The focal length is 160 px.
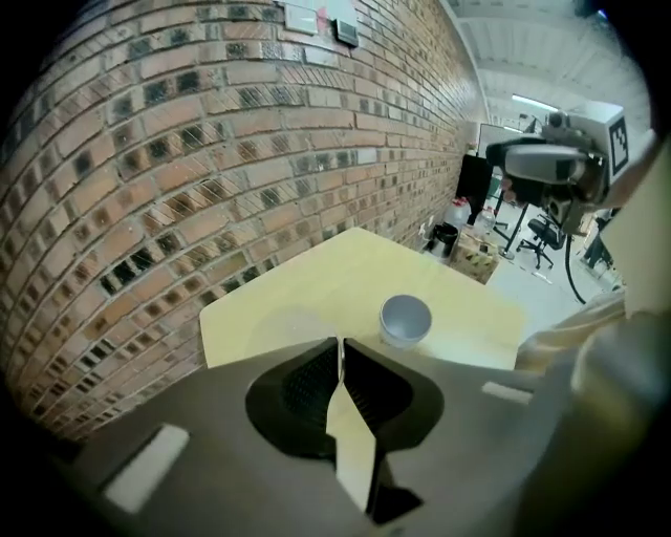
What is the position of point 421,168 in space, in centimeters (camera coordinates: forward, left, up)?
(84.0, -53.5, 60.7)

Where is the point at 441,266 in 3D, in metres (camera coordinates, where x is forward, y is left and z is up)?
(0.407, -0.301, -0.008)

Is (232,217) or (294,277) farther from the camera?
(294,277)

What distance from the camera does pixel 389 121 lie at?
0.49 meters

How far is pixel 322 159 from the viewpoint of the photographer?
1.351 ft

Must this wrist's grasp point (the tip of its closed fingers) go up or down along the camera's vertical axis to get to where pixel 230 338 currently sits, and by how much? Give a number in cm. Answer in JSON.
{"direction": "down", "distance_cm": 11.0}

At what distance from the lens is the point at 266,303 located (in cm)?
36.4

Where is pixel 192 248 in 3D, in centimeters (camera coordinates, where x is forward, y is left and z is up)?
(28.4, 32.9, 3.7)

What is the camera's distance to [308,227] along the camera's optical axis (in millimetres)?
494

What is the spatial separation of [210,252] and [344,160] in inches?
18.59

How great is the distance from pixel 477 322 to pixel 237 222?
59.6cm

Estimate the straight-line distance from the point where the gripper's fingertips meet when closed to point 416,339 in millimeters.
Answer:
132

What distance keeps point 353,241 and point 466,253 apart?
1262mm

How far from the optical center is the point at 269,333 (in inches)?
11.90

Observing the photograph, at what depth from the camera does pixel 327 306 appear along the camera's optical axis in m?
0.35

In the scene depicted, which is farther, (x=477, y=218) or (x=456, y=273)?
(x=477, y=218)

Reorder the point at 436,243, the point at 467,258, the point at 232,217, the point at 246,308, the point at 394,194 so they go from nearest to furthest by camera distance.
the point at 232,217
the point at 246,308
the point at 394,194
the point at 467,258
the point at 436,243

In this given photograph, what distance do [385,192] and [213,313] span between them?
2.619 ft

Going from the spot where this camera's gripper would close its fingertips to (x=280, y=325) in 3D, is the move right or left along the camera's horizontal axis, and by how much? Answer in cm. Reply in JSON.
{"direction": "left", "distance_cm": 13.0}

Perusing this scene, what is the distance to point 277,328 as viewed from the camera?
0.31 meters

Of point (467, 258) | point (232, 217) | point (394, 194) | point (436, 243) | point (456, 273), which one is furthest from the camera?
point (436, 243)

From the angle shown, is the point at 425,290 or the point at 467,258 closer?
the point at 425,290

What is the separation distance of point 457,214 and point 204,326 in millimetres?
2201

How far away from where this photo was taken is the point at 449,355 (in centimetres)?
23.1

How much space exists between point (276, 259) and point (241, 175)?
250 millimetres

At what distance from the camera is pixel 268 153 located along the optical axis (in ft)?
1.02

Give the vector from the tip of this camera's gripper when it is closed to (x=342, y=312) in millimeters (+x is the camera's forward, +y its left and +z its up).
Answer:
(223, -3, -51)
